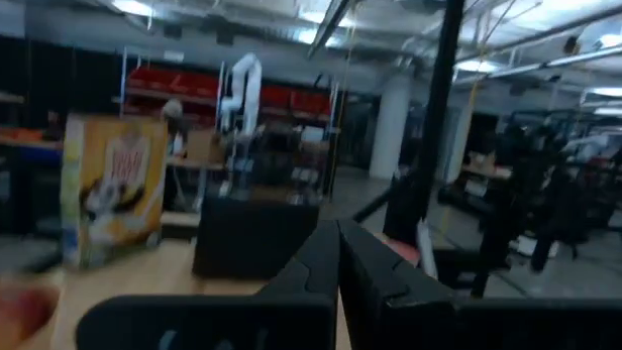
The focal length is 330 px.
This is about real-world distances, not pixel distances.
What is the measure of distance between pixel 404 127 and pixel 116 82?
4244 mm

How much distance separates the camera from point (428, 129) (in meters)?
0.77

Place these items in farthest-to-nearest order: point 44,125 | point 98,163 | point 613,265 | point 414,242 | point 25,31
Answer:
point 25,31 > point 613,265 > point 44,125 > point 414,242 > point 98,163

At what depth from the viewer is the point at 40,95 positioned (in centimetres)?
371.0

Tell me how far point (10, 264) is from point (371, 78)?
4.86m

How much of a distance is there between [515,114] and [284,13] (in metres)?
3.76

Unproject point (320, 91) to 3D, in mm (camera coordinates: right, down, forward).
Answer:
(144, -1246, 4875)

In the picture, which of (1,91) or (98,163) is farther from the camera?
(1,91)

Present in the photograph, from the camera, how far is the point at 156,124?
64.0 cm

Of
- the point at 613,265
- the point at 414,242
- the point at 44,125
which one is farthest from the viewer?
the point at 613,265

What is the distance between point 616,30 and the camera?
4.00 meters

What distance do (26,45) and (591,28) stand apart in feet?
22.32

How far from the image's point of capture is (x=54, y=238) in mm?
2578

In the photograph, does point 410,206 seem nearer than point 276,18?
Yes

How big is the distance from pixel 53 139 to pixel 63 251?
2.83 meters

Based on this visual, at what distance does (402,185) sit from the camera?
79.0cm

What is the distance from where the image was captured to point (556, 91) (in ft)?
15.49

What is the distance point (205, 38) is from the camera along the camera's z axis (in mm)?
4830

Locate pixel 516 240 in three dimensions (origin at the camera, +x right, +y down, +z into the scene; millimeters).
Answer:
(541, 172, 850)

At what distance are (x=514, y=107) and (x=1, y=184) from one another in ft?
19.94

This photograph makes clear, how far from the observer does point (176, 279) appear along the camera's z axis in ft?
1.91

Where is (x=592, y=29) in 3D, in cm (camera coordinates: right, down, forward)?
(357.6, -184.9, 413.1)

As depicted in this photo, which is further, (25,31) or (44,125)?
(25,31)
